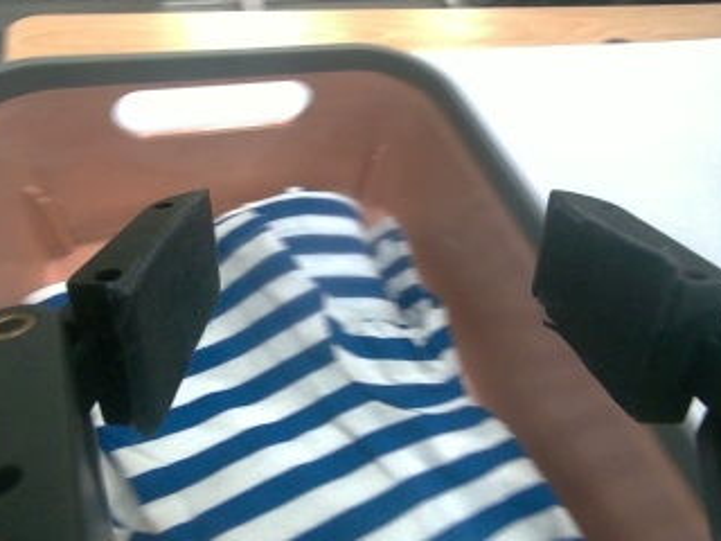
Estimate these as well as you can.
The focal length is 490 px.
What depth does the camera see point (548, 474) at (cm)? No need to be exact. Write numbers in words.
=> nineteen centimetres
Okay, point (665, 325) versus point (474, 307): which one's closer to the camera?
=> point (665, 325)
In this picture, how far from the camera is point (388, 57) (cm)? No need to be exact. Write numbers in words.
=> twenty-two centimetres
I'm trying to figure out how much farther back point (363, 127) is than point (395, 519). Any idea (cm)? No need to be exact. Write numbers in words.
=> nine centimetres
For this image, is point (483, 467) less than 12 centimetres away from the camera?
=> no
